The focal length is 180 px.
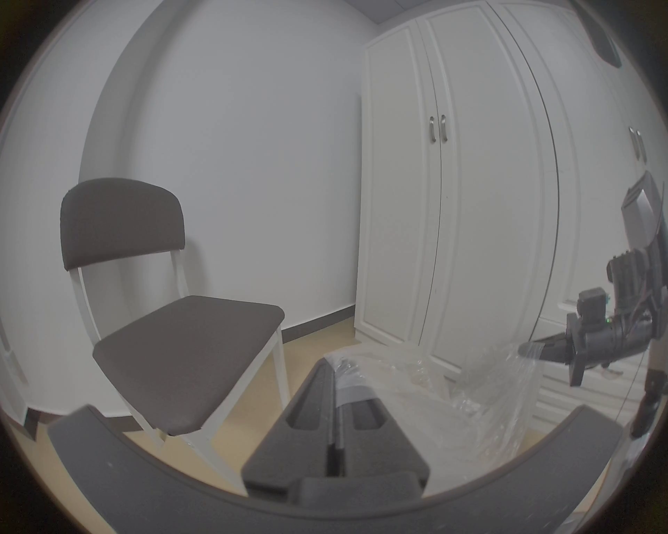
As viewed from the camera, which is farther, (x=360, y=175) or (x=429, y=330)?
(x=360, y=175)

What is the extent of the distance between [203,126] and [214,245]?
51.0 centimetres

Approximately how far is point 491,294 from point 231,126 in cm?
118.7

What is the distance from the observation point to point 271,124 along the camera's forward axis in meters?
0.68

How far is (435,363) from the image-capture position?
63.8cm

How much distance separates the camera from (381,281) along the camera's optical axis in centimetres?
83.3

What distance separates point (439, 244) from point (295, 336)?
0.89 metres

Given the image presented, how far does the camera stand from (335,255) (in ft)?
3.58

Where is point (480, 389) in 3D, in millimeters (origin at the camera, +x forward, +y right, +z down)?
(484, 571, 475)

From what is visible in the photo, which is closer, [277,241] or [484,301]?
[484,301]

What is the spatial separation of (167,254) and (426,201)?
1.02 meters

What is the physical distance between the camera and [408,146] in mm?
617

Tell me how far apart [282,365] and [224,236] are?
1.824 ft

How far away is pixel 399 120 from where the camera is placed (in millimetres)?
615

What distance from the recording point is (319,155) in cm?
87.3

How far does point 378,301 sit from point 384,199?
1.583 feet

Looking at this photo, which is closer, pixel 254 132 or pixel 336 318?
pixel 254 132

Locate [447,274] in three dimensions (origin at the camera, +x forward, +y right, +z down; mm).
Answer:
(591, 415, 27)

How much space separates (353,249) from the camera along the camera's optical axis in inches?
46.66

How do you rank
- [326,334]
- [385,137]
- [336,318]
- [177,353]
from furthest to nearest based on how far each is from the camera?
[336,318], [326,334], [385,137], [177,353]

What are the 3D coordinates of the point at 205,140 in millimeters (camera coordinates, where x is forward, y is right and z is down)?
(535, -517, -512)

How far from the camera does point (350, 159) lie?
39.76 inches

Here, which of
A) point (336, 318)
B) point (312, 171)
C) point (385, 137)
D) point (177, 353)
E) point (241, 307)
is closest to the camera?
point (177, 353)
